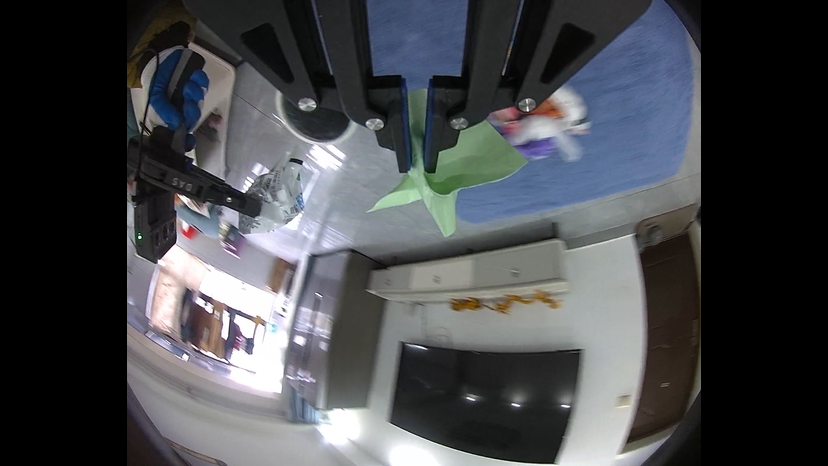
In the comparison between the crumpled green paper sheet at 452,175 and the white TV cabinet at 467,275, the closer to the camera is the crumpled green paper sheet.
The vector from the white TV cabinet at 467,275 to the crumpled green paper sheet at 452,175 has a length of 1.5 m.
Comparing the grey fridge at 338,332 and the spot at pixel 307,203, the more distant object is the grey fridge at 338,332.
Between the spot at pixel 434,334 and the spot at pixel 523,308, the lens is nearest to the spot at pixel 523,308.
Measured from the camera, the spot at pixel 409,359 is 1.7 m away.
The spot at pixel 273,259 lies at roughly 3.4 m from the camera.
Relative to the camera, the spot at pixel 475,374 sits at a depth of 1.3 m.
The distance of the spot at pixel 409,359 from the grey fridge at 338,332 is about 0.7 m.
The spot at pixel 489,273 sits 1.4 m from the camera.
